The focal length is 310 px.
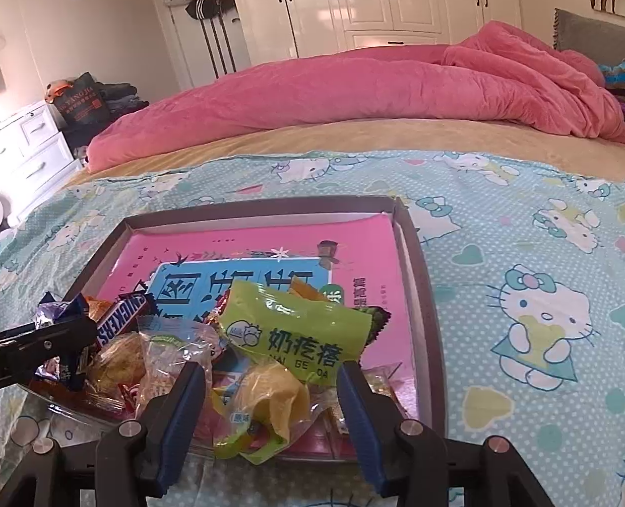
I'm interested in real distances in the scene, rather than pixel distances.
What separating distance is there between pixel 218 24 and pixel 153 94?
1003 mm

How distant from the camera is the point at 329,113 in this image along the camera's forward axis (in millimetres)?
562

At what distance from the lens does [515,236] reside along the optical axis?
0.253 m

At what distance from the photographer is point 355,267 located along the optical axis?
249 mm

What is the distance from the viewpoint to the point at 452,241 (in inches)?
10.42

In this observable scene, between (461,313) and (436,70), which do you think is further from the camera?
(436,70)

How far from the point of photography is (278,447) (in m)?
0.114

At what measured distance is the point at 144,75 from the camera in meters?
2.214

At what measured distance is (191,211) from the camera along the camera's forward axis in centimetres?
30.6

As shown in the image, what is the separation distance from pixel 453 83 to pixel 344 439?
69.2 cm

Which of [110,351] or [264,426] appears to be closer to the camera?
[264,426]

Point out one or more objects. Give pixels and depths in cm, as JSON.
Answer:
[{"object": "shallow grey tray", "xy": [428, 314], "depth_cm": 18.2}, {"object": "green milk-snack bag", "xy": [297, 334], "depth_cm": 14.6}, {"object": "cartoon-cat sheet", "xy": [529, 319], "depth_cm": 18.8}, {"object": "yellow-green packet", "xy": [267, 405], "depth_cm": 12.2}]

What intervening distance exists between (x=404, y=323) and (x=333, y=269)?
0.248ft

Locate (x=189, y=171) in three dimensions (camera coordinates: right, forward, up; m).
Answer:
(-0.189, 0.449, 0.133)

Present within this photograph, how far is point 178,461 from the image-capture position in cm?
6.4

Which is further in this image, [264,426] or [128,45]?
[128,45]

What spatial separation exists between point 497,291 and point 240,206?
0.246 metres

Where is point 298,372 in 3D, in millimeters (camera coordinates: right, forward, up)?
(-6, 141, -57)
